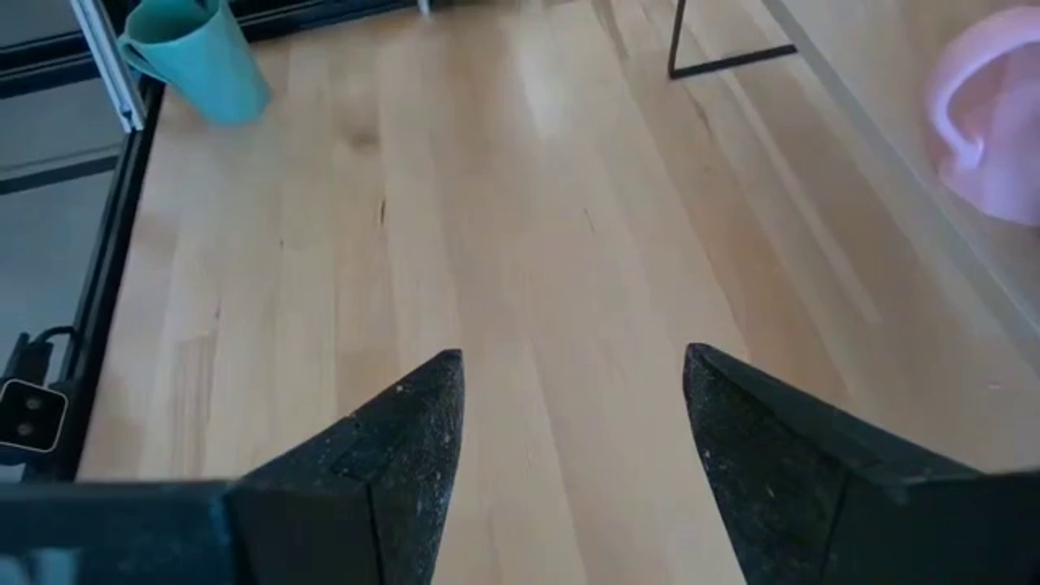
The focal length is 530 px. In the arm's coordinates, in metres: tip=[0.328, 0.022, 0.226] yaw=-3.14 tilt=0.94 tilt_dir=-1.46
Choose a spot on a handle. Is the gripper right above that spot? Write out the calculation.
Handle: at (1009, 30)
Going straight down, the gripper lands at: (597, 542)
Gap right in the picture ≈ 0.137 m
Gap up in the picture ≈ 0.110 m
Picture right, in the arm's axes = (cos(yaw), sin(yaw)) = (cos(-3.14), sin(-3.14)) = (-1.000, -0.002)
Picture up, in the arm's axes = (-sin(yaw), cos(yaw)) = (0.002, -1.000)
Move = gap right × picture right + gap up × picture up = 0.137 × (-1.000, -0.002) + 0.110 × (0.002, -1.000) = (-0.137, -0.110) m
Target = tip + move = (0.328, 0.022) + (-0.137, -0.110) = (0.191, -0.088) m
Distance to move = √((-0.137)² + (-0.110)²) = 0.176 m
Lined up (within 0.02 m)? 0.176 ≥ 0.02, so no
